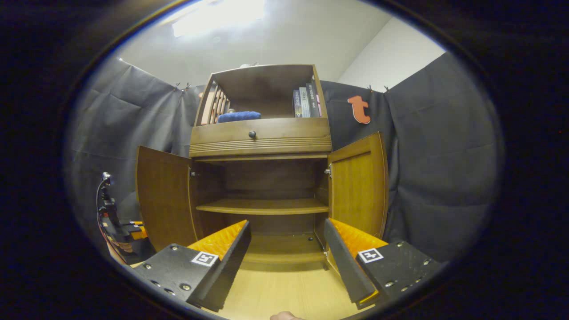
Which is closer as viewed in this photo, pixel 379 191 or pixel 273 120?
pixel 379 191

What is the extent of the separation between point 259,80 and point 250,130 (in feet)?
1.721

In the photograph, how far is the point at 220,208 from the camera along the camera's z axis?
50.7 centimetres

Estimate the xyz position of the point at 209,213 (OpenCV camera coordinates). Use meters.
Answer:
(-0.365, 0.271, 0.577)

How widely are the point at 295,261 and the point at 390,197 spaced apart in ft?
2.922

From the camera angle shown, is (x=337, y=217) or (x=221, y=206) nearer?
(x=337, y=217)

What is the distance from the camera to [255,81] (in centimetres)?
77.4

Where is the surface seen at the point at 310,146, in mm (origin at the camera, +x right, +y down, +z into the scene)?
(92, -69, 516)

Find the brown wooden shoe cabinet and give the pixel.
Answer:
(262,140)

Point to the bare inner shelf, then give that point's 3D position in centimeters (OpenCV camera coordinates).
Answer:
(262,206), at (-9.6, 20.9, 57.3)

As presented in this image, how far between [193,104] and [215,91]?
37.7cm

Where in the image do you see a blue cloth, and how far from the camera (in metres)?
(238, 116), 0.555 metres

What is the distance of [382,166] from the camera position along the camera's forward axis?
0.216m

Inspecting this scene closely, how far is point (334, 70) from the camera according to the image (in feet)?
7.907

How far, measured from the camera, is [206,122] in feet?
2.427

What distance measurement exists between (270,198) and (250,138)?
18.59 inches

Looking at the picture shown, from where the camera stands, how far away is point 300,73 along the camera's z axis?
0.707m

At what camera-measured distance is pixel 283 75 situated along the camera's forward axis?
730 mm

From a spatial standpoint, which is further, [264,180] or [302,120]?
[264,180]

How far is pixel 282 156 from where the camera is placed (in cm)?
52.1

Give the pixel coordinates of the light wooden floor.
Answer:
(289, 289)
